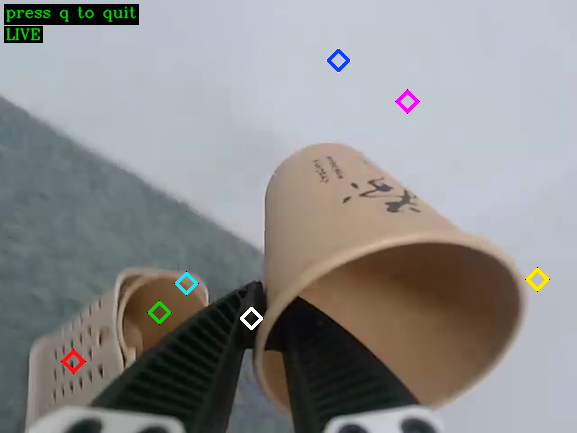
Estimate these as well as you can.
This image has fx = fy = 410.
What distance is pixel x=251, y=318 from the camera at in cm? 11.6
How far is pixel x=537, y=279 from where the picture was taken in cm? 50.3
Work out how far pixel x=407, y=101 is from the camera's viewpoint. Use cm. 48.9
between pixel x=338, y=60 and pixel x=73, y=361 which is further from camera pixel x=338, y=60
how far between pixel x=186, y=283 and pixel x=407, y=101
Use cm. 33.6
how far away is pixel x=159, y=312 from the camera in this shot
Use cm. 34.0
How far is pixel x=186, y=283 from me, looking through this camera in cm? 32.0
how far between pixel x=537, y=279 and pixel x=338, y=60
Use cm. 35.8
